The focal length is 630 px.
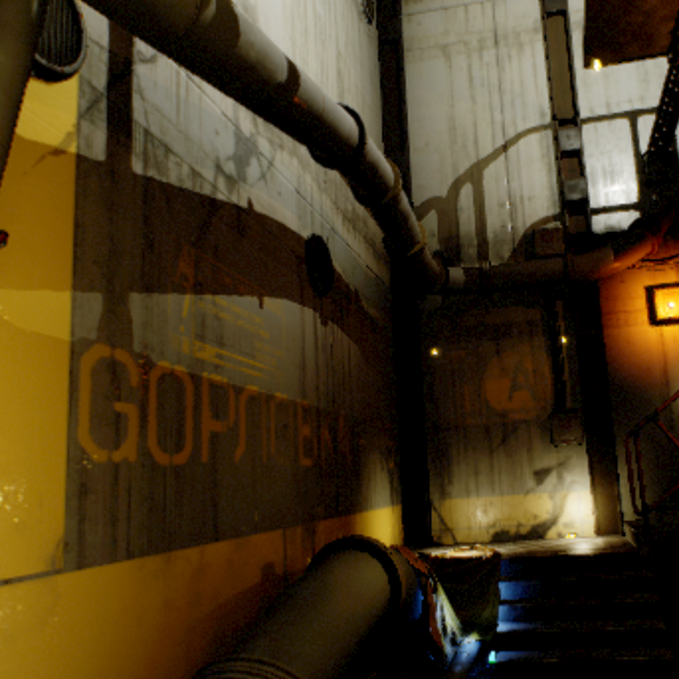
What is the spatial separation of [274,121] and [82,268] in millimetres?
1902

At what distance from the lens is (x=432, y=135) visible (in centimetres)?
1292

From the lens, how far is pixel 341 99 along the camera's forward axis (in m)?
10.6

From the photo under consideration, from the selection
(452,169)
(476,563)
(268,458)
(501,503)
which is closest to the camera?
(268,458)

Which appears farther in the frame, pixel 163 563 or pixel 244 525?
pixel 244 525

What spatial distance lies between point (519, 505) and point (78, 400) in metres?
8.54

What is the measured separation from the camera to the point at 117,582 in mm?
4420

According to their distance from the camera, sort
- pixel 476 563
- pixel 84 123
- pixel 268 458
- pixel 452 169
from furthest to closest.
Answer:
1. pixel 452 169
2. pixel 476 563
3. pixel 268 458
4. pixel 84 123

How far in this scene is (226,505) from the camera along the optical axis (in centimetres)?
579

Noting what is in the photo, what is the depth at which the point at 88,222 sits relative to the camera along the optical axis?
182 inches

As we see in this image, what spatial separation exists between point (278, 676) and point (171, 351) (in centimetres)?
261

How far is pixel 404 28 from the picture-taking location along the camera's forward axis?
1364 cm

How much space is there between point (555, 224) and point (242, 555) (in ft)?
28.5

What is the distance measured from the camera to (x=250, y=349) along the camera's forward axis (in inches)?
259

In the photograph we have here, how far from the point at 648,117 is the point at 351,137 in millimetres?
7985

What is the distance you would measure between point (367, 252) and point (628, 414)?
214 inches

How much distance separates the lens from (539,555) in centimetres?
847

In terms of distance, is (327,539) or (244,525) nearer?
(244,525)

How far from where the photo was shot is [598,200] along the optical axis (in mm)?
11487

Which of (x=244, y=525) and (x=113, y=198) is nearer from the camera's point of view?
(x=113, y=198)

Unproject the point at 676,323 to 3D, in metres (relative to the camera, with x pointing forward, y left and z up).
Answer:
(10.55, -6.06, 0.30)

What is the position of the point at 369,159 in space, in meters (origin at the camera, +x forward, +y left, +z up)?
(7.08, -0.38, 1.94)

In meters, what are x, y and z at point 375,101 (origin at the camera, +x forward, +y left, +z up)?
(12.75, -0.80, 4.61)
